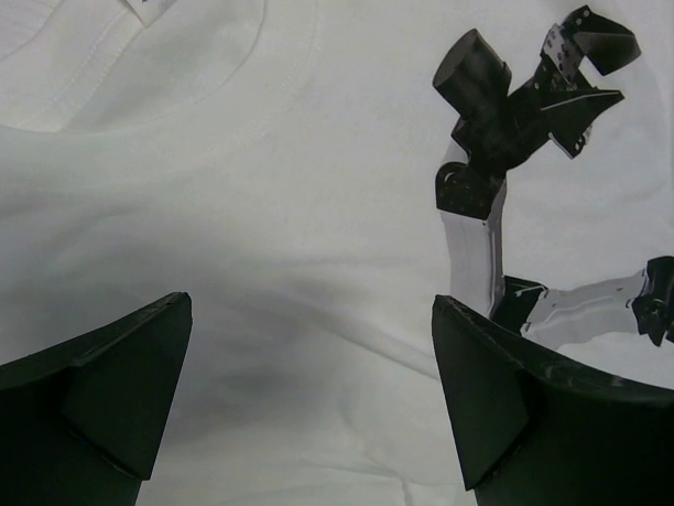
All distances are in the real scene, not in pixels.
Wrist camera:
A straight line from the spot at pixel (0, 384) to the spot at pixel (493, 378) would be 9.4 cm long.
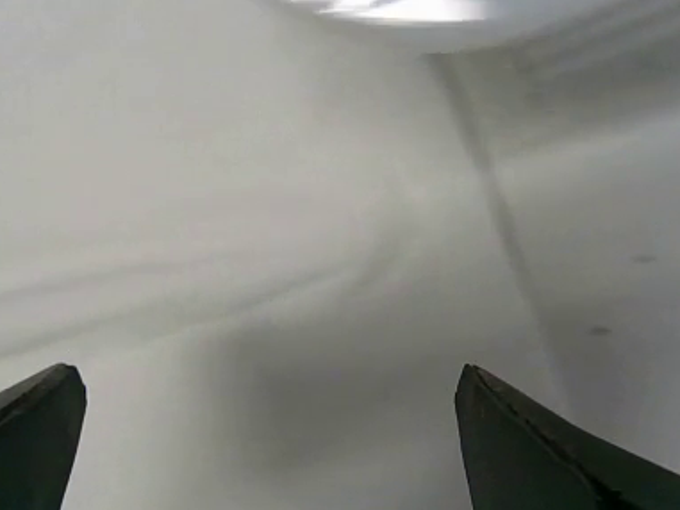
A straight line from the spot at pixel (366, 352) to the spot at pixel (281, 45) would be 8.7 cm long.
